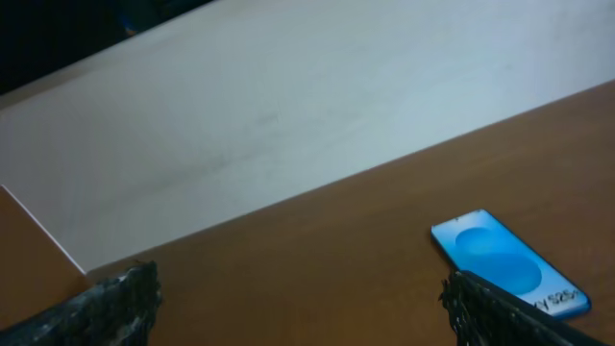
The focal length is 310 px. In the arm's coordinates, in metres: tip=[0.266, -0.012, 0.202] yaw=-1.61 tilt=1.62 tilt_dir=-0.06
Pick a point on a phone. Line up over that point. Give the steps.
Phone: pixel (485, 250)
Going straight down, the gripper lands: below the picture
Gap right in the picture ≈ 0.130 m
Gap up in the picture ≈ 0.209 m
Picture right, in the arm's axes = (cos(yaw), sin(yaw)) = (cos(-1.61), sin(-1.61)) = (-0.039, -0.999)
Picture up, in the arm's axes = (-sin(yaw), cos(yaw)) = (0.999, -0.039)
Move = gap right × picture right + gap up × picture up = 0.130 × (-0.039, -0.999) + 0.209 × (0.999, -0.039) = (0.204, -0.138) m
New position = tip + move = (0.266, -0.012) + (0.204, -0.138) = (0.470, -0.150) m
Distance to move = √(0.204² + (-0.138)²) = 0.246 m
Lined up already (within 0.02 m)? 0.246 ≥ 0.02, so no
